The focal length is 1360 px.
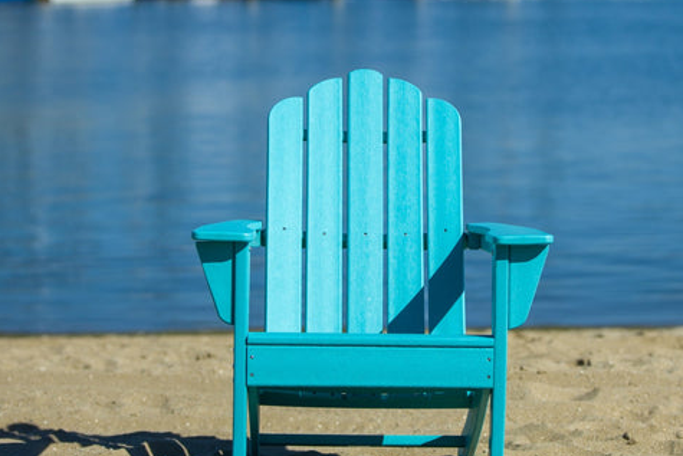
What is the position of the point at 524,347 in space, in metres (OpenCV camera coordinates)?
(0.76, 0.50, 5.65)

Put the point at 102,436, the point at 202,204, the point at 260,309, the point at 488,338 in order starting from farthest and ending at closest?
the point at 202,204
the point at 260,309
the point at 102,436
the point at 488,338

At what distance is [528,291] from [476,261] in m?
5.35

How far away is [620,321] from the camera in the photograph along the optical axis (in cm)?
702

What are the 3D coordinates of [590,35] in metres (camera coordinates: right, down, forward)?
(7.36, -5.70, 40.10)

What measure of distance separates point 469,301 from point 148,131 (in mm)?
9701

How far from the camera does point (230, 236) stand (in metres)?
3.45

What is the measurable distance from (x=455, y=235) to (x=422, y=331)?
11.3 inches

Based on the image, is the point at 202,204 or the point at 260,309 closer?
the point at 260,309

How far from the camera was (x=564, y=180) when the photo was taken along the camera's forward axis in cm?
1239

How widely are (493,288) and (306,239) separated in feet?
1.94

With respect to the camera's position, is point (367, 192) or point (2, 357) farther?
point (2, 357)

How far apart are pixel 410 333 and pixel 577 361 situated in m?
1.63

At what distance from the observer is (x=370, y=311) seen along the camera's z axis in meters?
3.84

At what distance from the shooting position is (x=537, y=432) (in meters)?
4.32

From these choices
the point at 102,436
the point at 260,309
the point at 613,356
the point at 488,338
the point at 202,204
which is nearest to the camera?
the point at 488,338

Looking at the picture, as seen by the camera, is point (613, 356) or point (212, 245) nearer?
point (212, 245)

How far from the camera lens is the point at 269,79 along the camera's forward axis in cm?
2461

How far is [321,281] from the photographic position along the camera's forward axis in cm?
379

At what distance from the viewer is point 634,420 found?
4.43 meters

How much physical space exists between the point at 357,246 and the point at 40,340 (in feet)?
8.70

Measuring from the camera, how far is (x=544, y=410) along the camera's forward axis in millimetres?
4574

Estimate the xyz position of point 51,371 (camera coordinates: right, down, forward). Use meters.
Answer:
(-1.13, 0.56, 5.30)
